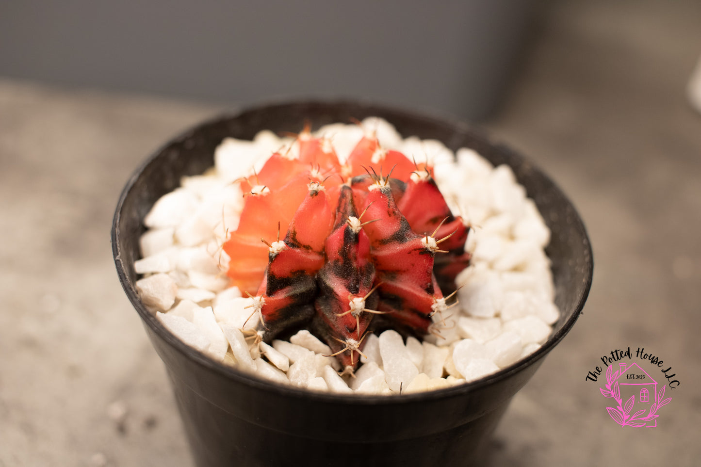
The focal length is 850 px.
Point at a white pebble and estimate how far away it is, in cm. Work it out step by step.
Pixel: (396, 360)
Endpoints: (387, 330), (398, 391)
Size in the image = √((398 - 387)² + (391 - 330)²) = 62 px
Actual size ≈ 1.2 cm
Distance = focal length · actual size / size in the image = 850 · 1.2 / 62 = 16.5 cm
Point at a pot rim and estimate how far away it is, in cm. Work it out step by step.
Pixel: (346, 397)
Endpoints: (114, 256), (587, 295)
Size in the image = √((587 - 114)² + (295 - 256)²) = 475 px
Actual size ≈ 7.9 cm
Distance = focal length · actual size / size in the image = 850 · 7.9 / 475 = 14.1 cm
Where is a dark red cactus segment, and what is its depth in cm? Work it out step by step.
Pixel: (346, 279)
Endpoints: (345, 364), (349, 186)
Size in the image = √((349 - 345)² + (364 - 186)²) = 178 px
Actual size ≈ 3.2 cm
Distance = focal length · actual size / size in the image = 850 · 3.2 / 178 = 15.3 cm
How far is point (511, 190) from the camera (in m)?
0.19
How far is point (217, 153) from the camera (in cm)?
19.5
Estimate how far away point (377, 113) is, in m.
0.21
